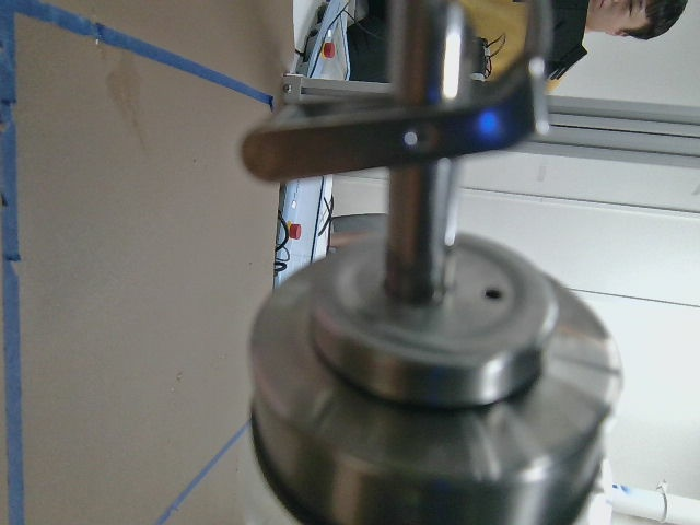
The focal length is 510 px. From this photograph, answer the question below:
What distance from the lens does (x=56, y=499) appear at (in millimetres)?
322

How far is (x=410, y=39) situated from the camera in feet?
0.331

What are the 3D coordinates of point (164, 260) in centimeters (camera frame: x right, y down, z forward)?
(-15.1, 0.0, 40.9)

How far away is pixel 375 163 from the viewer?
107mm

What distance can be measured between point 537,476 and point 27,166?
11.15 inches

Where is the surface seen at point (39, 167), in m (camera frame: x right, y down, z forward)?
(-0.169, -0.051, 0.275)

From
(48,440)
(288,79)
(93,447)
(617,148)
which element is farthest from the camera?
(288,79)

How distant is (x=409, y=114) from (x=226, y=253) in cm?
44.3

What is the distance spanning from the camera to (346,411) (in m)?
0.106

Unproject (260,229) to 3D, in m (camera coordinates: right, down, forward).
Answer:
(-0.108, -0.038, 0.605)

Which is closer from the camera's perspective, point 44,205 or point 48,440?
point 44,205

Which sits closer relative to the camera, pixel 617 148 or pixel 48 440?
pixel 48 440

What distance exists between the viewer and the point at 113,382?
364 millimetres

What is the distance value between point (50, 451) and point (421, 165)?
1.044 feet

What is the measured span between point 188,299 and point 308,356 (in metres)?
0.364

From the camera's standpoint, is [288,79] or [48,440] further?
[288,79]

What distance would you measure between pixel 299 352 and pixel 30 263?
229 millimetres

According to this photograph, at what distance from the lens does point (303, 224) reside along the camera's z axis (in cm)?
101.9

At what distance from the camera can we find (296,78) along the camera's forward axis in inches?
23.23

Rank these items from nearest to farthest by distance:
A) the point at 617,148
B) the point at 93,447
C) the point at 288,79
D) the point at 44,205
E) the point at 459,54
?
the point at 459,54, the point at 44,205, the point at 93,447, the point at 617,148, the point at 288,79

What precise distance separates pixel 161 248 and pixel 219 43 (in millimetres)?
192

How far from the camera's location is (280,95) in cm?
59.2

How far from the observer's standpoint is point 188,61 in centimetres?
40.4
